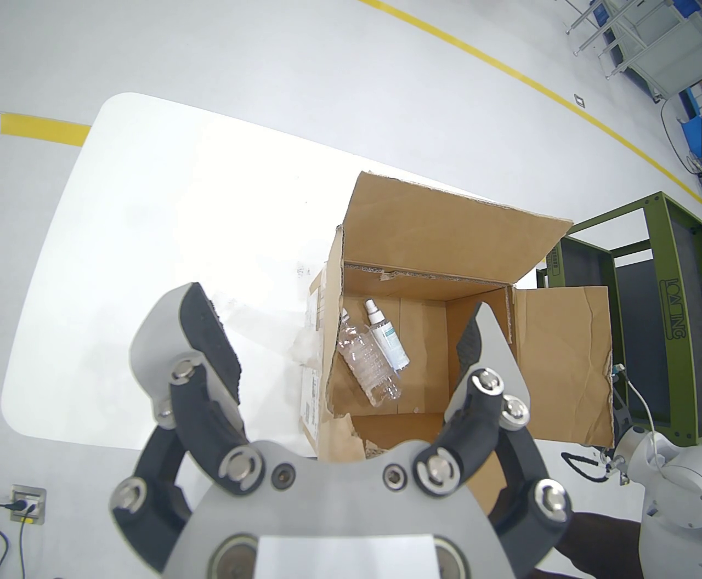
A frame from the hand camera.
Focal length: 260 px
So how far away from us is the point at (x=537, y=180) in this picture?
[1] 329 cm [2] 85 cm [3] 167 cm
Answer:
3
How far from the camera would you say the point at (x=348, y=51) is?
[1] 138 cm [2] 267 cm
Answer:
1
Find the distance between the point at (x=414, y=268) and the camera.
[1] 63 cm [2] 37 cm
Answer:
2
